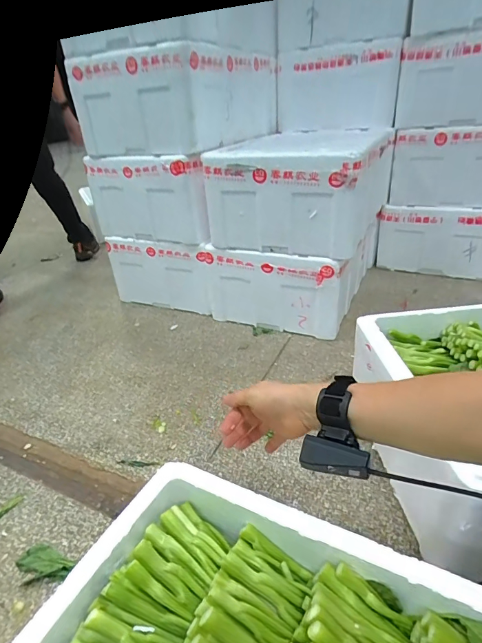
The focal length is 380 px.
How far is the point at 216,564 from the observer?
43.5 centimetres

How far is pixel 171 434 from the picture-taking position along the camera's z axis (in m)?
0.870

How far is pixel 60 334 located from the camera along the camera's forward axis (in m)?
1.317

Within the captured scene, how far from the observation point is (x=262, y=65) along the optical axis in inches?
56.04

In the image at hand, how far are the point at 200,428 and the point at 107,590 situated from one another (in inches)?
19.81

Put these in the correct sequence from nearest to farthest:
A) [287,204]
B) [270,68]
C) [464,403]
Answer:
[464,403]
[287,204]
[270,68]

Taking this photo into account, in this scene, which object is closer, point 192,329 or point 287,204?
point 287,204

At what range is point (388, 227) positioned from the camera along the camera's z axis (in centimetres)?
147.7

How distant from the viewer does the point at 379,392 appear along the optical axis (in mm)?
388

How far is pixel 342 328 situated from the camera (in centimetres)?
120.1

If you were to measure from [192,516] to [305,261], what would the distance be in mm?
746

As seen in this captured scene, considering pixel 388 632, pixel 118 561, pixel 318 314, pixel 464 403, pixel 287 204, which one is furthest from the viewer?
pixel 318 314

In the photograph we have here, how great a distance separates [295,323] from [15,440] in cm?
80.0

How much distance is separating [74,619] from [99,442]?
515 millimetres

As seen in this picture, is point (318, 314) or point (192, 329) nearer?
point (318, 314)

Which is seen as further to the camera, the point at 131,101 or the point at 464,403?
the point at 131,101

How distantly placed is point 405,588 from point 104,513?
0.538 m

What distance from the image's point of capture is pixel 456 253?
140.0 centimetres

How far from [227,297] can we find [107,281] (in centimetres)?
68.7

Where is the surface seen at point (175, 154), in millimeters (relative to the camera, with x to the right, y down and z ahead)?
(-195, -494, 1133)

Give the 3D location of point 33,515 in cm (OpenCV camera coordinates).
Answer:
(-38.7, 36.2, 71.5)

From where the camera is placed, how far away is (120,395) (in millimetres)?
1003

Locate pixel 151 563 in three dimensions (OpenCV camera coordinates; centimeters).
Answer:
(-9.5, 25.7, 40.7)
